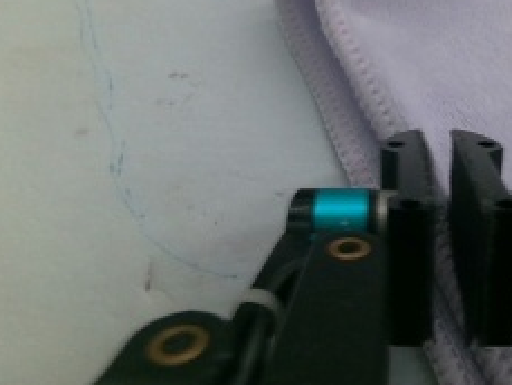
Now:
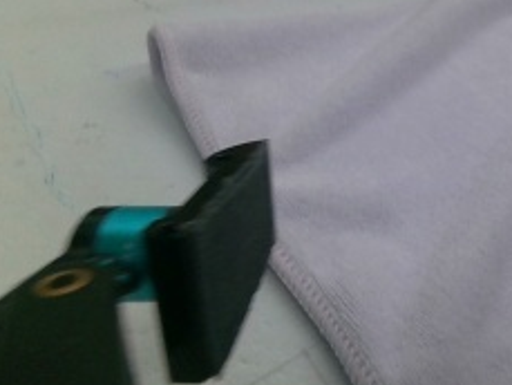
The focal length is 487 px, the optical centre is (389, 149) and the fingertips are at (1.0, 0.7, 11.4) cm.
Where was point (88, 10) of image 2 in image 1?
out of view
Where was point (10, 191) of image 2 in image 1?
[63, 180]
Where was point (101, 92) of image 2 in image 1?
[198, 21]
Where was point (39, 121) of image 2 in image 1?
[113, 64]
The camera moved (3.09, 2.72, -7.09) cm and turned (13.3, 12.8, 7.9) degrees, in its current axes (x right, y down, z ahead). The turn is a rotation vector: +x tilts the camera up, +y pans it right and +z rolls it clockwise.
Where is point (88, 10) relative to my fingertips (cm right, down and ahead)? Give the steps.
Same point in image 1: out of view, so can't triangulate
Depth ≈ 24.0 cm
Right of the camera ≈ -15.0 cm
Down from the camera ≈ -7.0 cm
Offset = (right, down, depth) - fingertips = (-15.0, -7.0, 24.0) - (1.0, 0.7, 11.4) = (-16.0, -7.7, 12.6) cm
Between the fingers? no
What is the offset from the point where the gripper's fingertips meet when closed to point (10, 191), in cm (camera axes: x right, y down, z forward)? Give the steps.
Same point in image 1: (63, 180)
Lens distortion: small
Corrected for the turn = (63, 180) rotated by (-13.3, -12.8, -7.9) degrees = (-136, 385)
Parallax in y = 385 - 191 = 194 px
Pixels from centre = 385 - 149 = 236 px
Depth = (focal length · move down - pixels from centre · move ahead) / parallax = (487 · 2.72 - 236 · (-7.09)) / 194 = (1324.64 - (-1673.24)) / 194 = 2997.88 / 194 = 15.5 cm
Right of the camera = (x - centre x) · depth / focal length = (10 - 389) · 15.5 / 487 = -12.1 cm
Down from the camera = (y - centre y) · depth / focal length = (191 - 149) · 15.5 / 487 = 1.3 cm
Offset = (right, down, depth) - fingertips = (-12.1, 1.3, 15.5) - (1.0, 0.7, 11.4) = (-13.1, 0.6, 4.1) cm
Between the fingers? no
